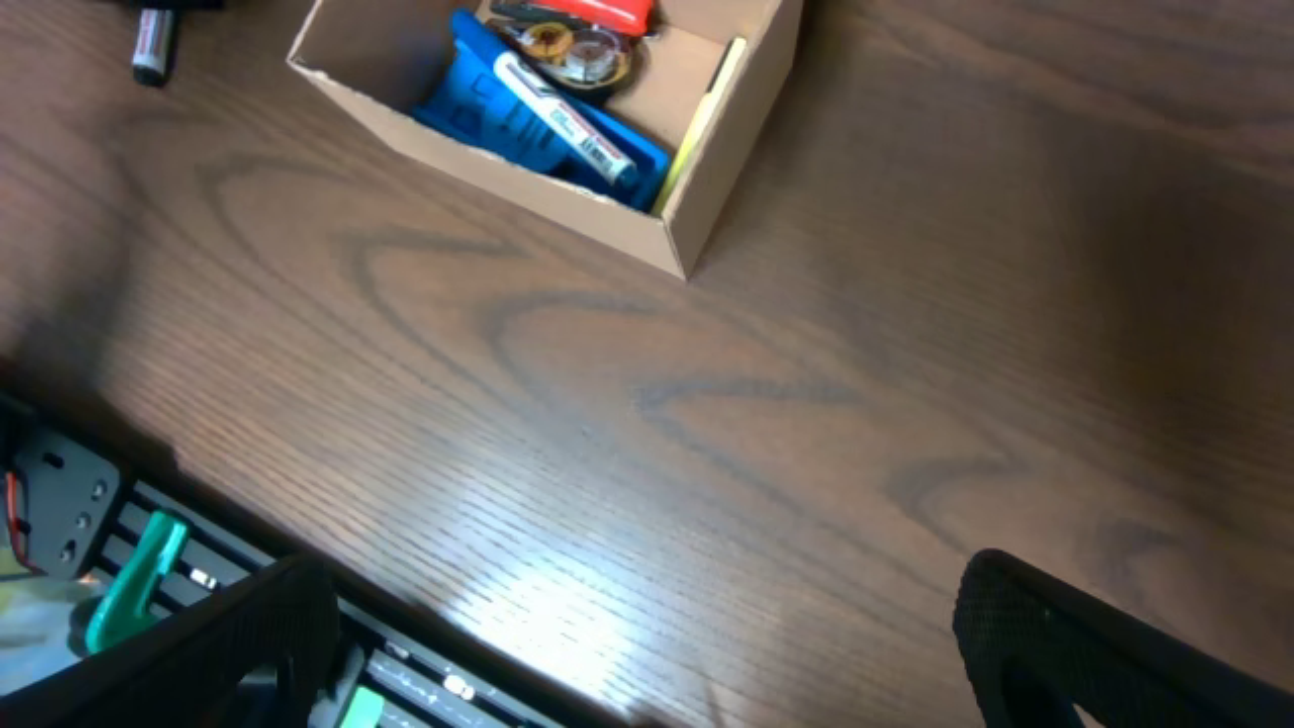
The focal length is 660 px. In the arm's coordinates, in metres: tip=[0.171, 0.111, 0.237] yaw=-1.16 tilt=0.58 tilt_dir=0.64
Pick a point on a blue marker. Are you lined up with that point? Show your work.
Blue marker: pixel (609, 160)
Spot straight below the gripper: (711, 493)
Error right in the picture ≈ -0.047 m
Error up in the picture ≈ 0.161 m
Picture right, in the arm's axes = (cos(yaw), sin(yaw)) = (cos(-1.16), sin(-1.16)) = (0.399, -0.917)
Picture up, in the arm's axes = (-sin(yaw), cos(yaw)) = (0.917, 0.399)
Move = error right · picture right + error up · picture up = -0.047 · (0.399, -0.917) + 0.161 · (0.917, 0.399) = (0.129, 0.107) m
New position = tip + move = (0.171, 0.111) + (0.129, 0.107) = (0.300, 0.218) m
Length of the move = √(0.129² + 0.107²) = 0.168 m
Lined up (within 0.02 m)? 0.168 ≥ 0.02, so no
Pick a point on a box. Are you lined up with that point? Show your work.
Box: pixel (371, 53)
Spot straight below the gripper: (711, 493)
Error right in the picture ≈ -0.170 m
Error up in the picture ≈ 0.220 m
Picture right, in the arm's axes = (cos(yaw), sin(yaw)) = (cos(-1.16), sin(-1.16)) = (0.399, -0.917)
Picture up, in the arm's axes = (-sin(yaw), cos(yaw)) = (0.917, 0.399)
Move = error right · picture right + error up · picture up = -0.170 · (0.399, -0.917) + 0.220 · (0.917, 0.399) = (0.134, 0.244) m
New position = tip + move = (0.171, 0.111) + (0.134, 0.244) = (0.305, 0.355) m
Length of the move = √(0.134² + 0.244²) = 0.278 m
Lined up (within 0.02 m)? 0.278 ≥ 0.02, so no
